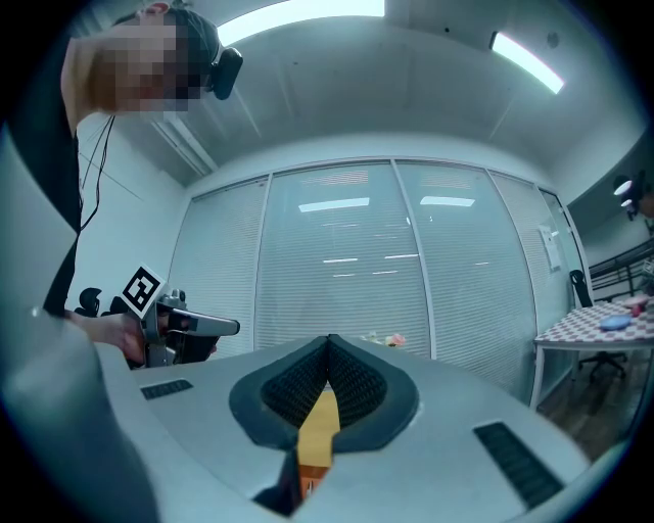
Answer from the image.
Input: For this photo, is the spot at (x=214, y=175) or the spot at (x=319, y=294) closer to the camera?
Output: spot at (x=319, y=294)
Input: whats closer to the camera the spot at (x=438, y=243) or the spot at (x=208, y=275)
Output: spot at (x=438, y=243)
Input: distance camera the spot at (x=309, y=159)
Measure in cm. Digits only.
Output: 126.2
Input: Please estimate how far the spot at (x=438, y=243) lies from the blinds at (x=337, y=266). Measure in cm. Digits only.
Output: 69.4
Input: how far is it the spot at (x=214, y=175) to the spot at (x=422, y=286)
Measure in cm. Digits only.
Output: 229.1
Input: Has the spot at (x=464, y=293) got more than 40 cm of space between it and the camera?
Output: Yes
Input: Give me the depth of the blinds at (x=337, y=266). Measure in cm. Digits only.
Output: 95.3
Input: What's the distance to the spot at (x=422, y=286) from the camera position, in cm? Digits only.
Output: 83.6
